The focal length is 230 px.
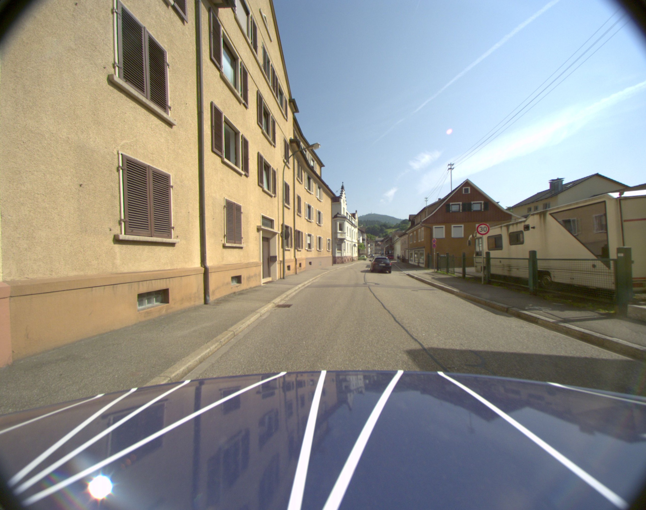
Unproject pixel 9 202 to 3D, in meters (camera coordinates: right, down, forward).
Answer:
(-4.02, -0.70, 2.89)

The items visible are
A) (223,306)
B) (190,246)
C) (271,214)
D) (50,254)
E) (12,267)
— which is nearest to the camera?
(12,267)

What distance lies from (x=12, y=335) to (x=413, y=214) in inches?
1667

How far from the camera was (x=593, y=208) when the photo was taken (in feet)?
22.8

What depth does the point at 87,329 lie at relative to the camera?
366cm

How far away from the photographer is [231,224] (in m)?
8.13

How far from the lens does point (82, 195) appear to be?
145 inches

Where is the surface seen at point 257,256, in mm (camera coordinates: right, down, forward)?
(-3059, -31, 10417)

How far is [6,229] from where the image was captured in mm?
2866

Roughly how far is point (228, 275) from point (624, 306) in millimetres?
10448

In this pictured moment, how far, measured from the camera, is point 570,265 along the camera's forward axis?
6568 millimetres

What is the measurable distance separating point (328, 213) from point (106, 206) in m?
25.9

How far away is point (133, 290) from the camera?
4.44 m

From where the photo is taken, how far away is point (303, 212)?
2029 centimetres

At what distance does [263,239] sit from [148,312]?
7202 mm

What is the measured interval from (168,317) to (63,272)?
2.18 metres

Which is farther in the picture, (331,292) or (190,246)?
(331,292)

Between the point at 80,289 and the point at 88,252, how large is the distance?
24.9 inches

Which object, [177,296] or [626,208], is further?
[626,208]

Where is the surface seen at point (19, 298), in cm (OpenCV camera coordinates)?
(-391, 53, 292)

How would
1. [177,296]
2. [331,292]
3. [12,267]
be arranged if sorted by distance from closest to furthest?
[12,267], [177,296], [331,292]

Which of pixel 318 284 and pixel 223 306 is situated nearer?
pixel 223 306

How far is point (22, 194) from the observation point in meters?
3.02
